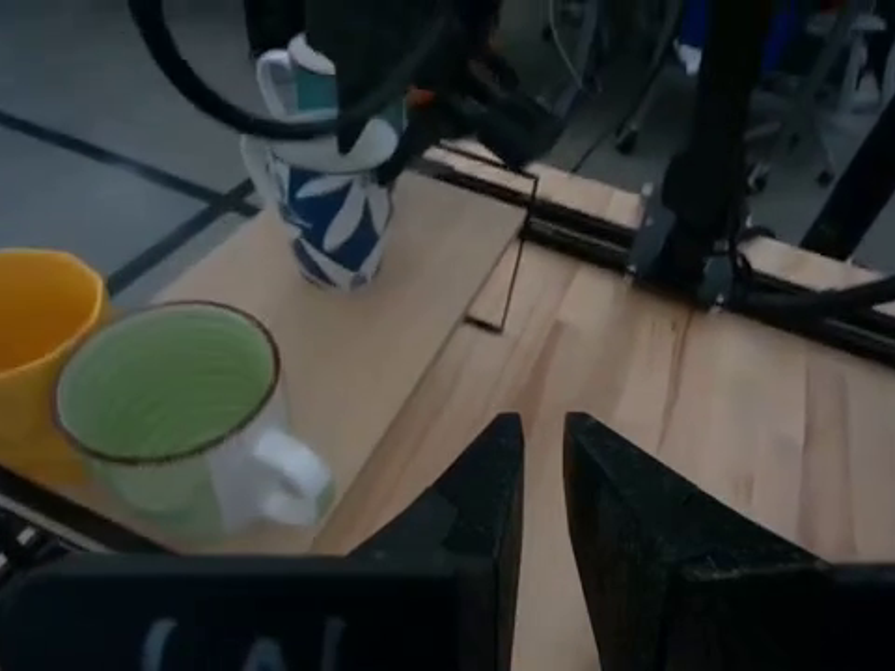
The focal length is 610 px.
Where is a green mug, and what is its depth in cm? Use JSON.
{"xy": [170, 409], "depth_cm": 28.6}
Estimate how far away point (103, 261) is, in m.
1.79
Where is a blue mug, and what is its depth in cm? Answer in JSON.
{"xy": [316, 183], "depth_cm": 37.2}
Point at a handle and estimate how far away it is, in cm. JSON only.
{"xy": [308, 496], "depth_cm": 25.9}
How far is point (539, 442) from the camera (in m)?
0.56
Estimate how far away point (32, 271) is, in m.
0.30
